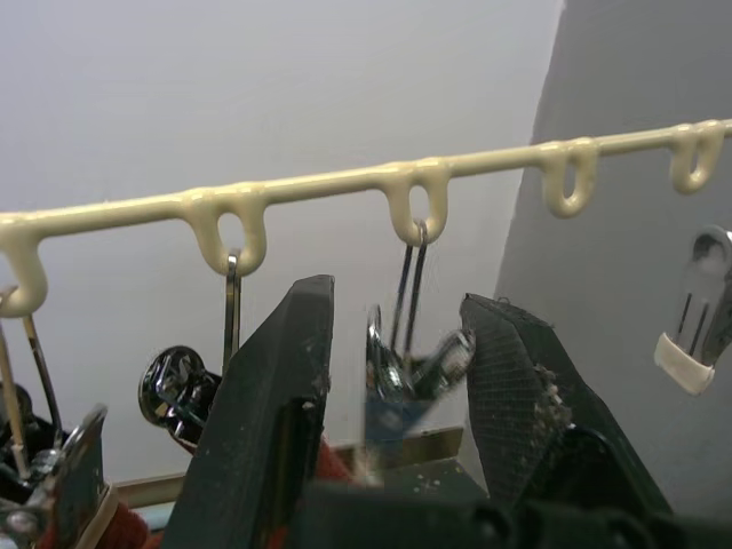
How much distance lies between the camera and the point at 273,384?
0.216 feet

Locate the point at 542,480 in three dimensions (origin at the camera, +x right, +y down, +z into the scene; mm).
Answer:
(26, 31, 65)

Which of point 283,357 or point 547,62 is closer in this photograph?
point 283,357

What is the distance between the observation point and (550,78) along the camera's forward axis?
773 mm

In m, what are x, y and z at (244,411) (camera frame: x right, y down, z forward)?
(-0.017, 0.019, 0.063)

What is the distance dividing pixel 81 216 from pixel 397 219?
76 mm

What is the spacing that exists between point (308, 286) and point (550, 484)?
5.7cm

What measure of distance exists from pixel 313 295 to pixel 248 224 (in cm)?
1.9

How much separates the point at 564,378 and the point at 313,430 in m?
0.040

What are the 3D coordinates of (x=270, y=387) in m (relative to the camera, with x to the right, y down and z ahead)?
(-0.014, 0.017, 0.066)

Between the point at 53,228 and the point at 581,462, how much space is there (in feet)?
0.392

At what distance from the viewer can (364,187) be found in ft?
0.357

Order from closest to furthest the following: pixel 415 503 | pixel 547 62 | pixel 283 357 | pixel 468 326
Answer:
pixel 415 503 < pixel 283 357 < pixel 468 326 < pixel 547 62

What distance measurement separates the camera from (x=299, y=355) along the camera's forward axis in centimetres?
7.1

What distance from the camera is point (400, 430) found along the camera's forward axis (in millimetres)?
96

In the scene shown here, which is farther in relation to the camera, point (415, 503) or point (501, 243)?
point (501, 243)

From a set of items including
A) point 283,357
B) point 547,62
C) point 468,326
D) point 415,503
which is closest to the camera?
point 415,503

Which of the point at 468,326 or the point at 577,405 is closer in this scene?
the point at 577,405

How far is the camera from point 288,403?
64 millimetres

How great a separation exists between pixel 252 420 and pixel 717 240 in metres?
0.172

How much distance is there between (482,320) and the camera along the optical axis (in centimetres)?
9.4

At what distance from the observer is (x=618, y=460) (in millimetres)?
61

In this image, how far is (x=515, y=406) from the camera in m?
0.073
